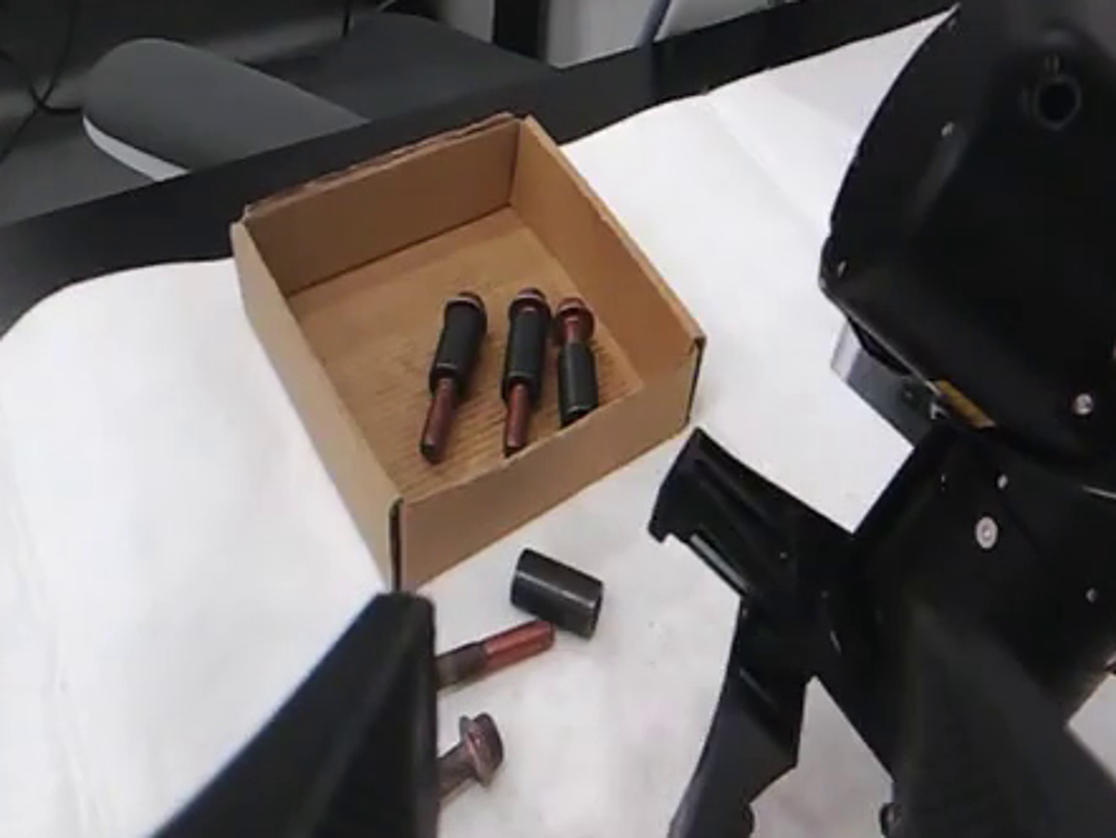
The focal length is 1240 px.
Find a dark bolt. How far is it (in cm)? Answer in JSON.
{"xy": [460, 342], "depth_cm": 48.7}
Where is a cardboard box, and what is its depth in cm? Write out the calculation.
Position in the image: (352, 258)
Opposite edges: (301, 413), (629, 239)
Span in pixels = √((629 - 301)² + (413 - 239)²) = 371 px
Real span ≈ 14.4 cm
Depth = focal length × real span / span in pixels = 1240 × 14.4 / 371 = 48.1 cm
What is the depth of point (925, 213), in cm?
23.7
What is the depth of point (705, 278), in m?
0.556
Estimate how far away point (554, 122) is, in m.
0.632
